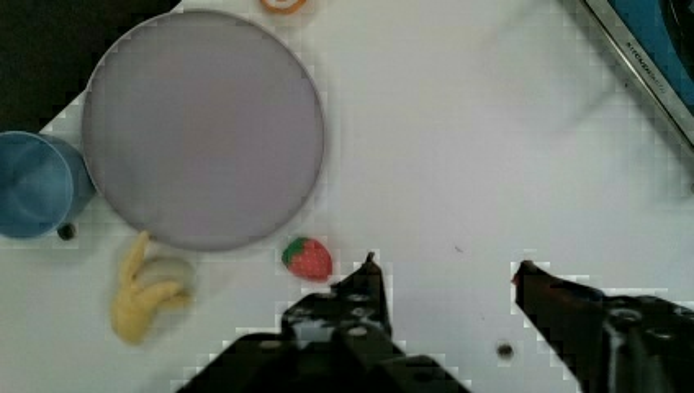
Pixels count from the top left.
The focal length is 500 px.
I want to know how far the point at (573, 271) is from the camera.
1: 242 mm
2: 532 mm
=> 2
